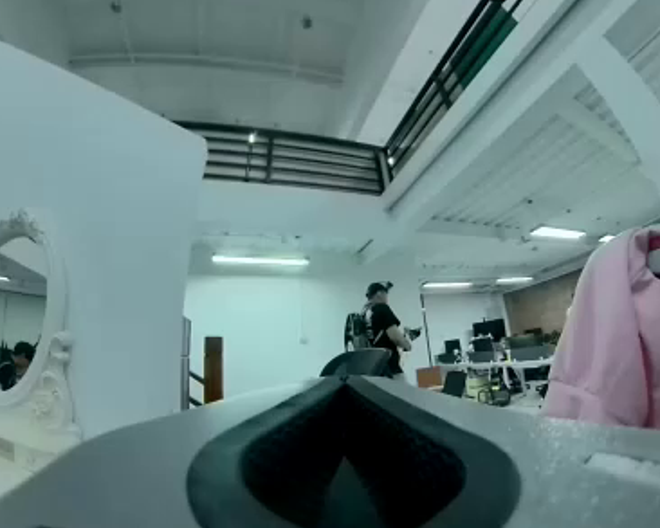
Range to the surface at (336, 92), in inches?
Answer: 200.0 inches
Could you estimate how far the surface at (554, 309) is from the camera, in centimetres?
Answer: 553.8 centimetres
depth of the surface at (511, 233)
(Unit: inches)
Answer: 148.0 inches
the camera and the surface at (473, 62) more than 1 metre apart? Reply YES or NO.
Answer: YES
